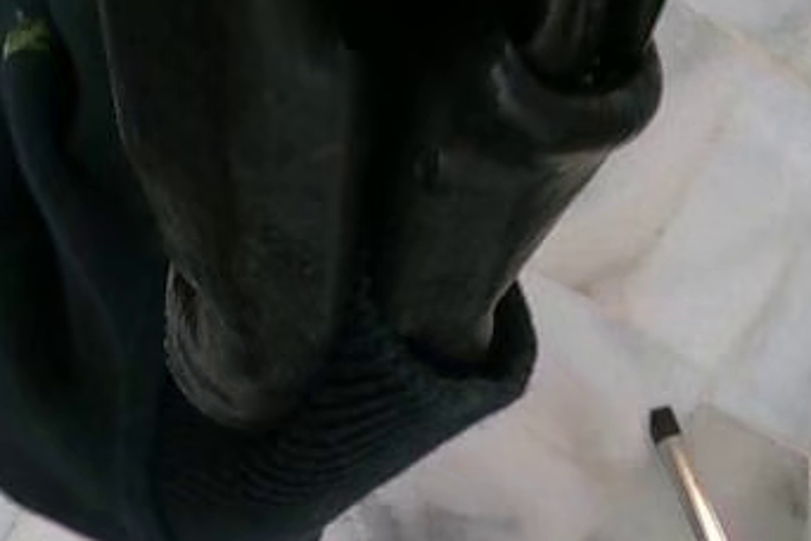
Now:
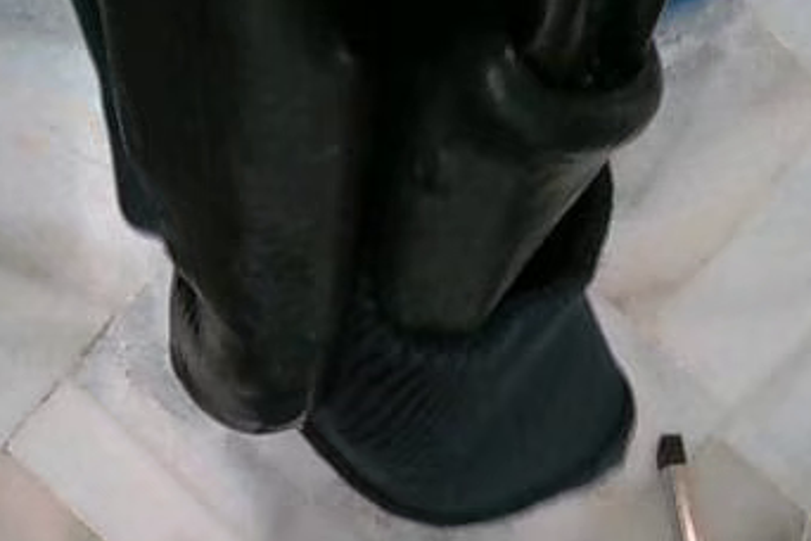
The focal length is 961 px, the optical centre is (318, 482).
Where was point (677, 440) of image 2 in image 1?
[667, 412]
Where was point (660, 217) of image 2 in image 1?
[608, 197]
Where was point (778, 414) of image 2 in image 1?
[761, 366]
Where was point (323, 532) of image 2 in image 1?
out of view
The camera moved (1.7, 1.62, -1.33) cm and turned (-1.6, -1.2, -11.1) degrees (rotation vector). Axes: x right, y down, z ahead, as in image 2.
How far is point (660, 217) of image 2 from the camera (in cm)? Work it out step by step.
In image 1: (608, 197)
Lens distortion: small
Corrected for the turn = (608, 197) rotated by (1.6, 1.2, 11.1) degrees = (685, 230)
Shift in x = 685 - 660 = 25 px
Pixels from centre = 685 - 318 = 367 px
Depth = (focal length * move right - pixels from centre * move ahead) / shift = (961 * 1.7 - 367 * (-1.33)) / 25 = (1633.7 - (-488.11)) / 25 = 2121.81 / 25 = 84.9 cm
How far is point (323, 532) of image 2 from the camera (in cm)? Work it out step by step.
In image 1: out of view, so can't triangulate
Estimated depth ~ 101.0 cm
